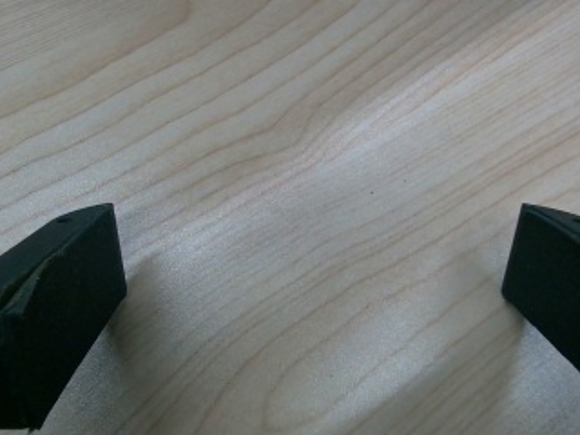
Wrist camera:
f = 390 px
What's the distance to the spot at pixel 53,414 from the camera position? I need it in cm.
10.3 centimeters.

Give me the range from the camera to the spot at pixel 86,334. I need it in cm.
7.9 centimeters.

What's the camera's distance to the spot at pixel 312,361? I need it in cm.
11.5 centimeters.

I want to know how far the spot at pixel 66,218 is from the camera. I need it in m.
0.084 meters.

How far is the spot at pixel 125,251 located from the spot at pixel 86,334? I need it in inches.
1.9 inches.

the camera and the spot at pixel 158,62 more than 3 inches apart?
Yes.

